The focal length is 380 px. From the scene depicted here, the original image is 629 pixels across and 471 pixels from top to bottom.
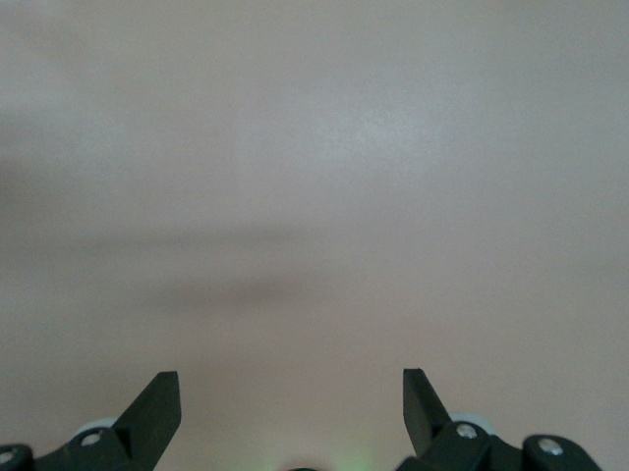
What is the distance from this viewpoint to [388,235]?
2.129 feet

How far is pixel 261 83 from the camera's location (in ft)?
1.975

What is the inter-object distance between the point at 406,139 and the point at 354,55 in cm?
15.6

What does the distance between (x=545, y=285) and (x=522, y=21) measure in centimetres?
43.9

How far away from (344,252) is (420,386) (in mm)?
523

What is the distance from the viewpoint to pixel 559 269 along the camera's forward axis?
0.663 meters

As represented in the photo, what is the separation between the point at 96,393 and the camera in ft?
2.267

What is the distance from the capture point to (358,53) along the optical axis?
59.6 centimetres

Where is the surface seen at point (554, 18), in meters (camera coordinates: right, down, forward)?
(0.372, -0.343, 0.589)

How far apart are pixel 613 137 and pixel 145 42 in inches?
30.40

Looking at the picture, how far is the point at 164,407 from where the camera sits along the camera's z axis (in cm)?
14.0

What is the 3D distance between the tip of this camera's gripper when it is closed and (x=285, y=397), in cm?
58.7

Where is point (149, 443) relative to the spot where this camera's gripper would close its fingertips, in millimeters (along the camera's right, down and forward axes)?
(-46, 10, -37)

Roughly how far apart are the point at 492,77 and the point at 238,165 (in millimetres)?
434

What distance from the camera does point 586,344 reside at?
689 mm

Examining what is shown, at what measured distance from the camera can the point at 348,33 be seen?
59.1cm

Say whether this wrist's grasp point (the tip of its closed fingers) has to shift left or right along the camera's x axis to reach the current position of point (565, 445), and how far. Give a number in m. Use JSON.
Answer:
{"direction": "right", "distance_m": 0.072}

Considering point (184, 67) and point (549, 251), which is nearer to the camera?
point (184, 67)

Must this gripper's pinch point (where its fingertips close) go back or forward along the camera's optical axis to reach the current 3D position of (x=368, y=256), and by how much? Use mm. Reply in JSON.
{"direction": "forward", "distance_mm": 491}

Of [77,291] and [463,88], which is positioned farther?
[77,291]

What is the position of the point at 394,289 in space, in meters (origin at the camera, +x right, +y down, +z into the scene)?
(0.136, 0.093, 0.666)

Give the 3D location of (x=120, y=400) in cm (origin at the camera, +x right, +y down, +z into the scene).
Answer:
(-36.2, 30.2, 69.4)

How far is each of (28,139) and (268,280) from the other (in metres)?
0.452

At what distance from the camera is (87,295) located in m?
0.658

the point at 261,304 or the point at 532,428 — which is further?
the point at 532,428
